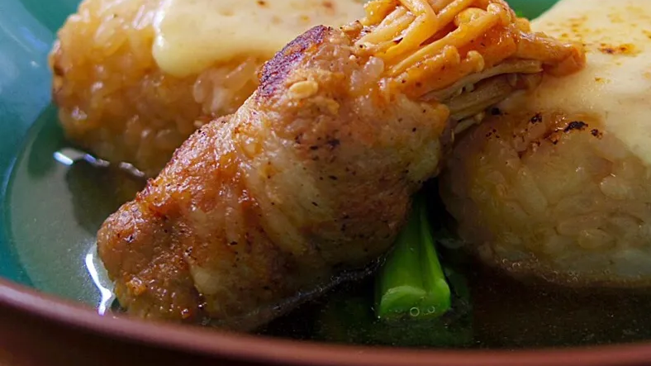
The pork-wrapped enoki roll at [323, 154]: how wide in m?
0.037 m

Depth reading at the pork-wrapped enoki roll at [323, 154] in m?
0.229 m

